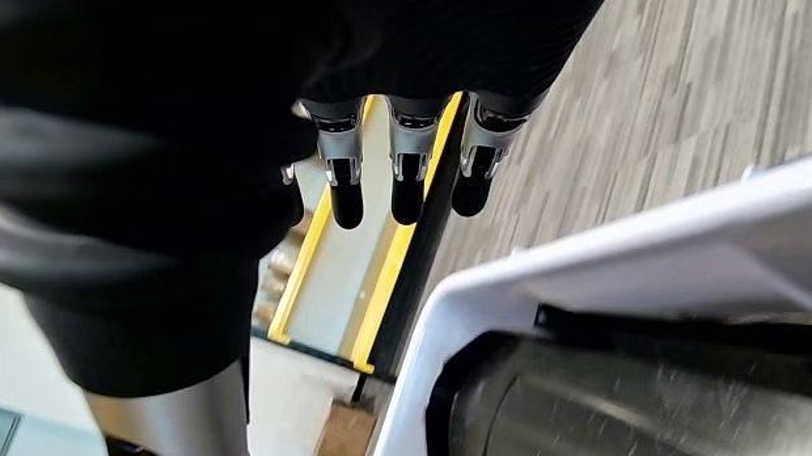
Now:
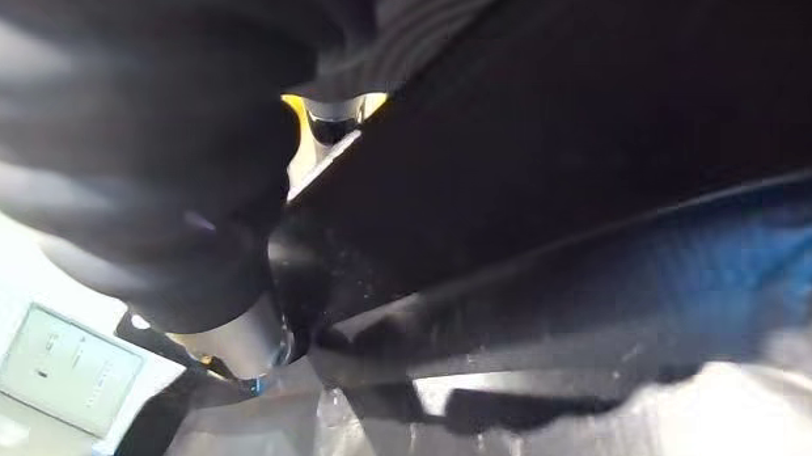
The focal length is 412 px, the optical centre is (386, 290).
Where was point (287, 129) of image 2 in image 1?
on the gripper
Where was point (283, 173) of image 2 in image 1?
on the gripper
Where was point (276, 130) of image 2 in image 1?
on the gripper
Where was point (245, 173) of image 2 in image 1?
on the gripper
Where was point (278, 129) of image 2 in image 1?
on the gripper
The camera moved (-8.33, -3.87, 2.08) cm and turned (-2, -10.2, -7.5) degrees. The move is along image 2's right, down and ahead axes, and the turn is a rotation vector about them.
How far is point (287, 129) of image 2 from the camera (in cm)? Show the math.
In image 1: it moves with the camera, so can't triangulate
Estimated depth ≈ 6.7 cm
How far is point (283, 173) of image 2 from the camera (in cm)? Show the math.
In image 1: it moves with the camera, so can't triangulate
Estimated depth ≈ 7.3 cm
